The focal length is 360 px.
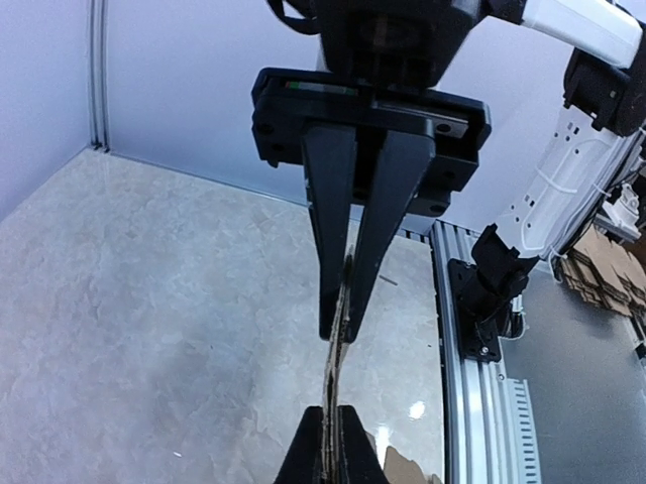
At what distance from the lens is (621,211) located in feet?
3.22

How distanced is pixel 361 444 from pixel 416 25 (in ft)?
0.31

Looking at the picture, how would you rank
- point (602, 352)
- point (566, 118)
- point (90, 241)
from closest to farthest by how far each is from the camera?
point (566, 118) < point (90, 241) < point (602, 352)

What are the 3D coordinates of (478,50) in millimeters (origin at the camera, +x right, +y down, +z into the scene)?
(245, -303, 471)

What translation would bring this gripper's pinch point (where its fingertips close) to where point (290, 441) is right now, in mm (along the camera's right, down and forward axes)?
(-36, 152, 232)

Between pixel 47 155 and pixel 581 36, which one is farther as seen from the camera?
pixel 47 155

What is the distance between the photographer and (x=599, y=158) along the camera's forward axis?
12.23 inches

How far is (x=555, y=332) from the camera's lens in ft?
1.75

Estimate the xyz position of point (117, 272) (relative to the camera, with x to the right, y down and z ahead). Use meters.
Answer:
(-0.274, 0.040, 0.418)

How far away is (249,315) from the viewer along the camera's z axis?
16.98 inches

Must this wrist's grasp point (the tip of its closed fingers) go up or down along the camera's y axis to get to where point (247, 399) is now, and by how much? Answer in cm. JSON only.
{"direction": "down", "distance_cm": 11.6}

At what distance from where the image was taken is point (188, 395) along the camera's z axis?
0.33 metres

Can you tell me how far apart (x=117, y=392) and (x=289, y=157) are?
32.0 centimetres

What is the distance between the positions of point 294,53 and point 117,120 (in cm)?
40.1

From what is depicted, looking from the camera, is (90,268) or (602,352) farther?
(602,352)

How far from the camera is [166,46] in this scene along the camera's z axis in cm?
52.9

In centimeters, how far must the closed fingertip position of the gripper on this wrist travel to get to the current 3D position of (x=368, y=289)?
4.8

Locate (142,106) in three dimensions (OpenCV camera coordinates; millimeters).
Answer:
(-357, -269, 606)

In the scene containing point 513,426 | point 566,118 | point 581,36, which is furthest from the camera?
point 513,426

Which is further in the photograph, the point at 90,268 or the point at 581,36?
the point at 90,268

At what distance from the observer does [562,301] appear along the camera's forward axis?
0.60 meters

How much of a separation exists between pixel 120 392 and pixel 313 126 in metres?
0.34

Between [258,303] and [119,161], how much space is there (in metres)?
0.41

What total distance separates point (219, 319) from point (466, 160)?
355 millimetres

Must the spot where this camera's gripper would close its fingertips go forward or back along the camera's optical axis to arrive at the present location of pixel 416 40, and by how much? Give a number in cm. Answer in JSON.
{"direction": "back", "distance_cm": 1.9}

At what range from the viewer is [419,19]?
6.7cm

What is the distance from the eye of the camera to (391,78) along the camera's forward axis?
0.10 meters
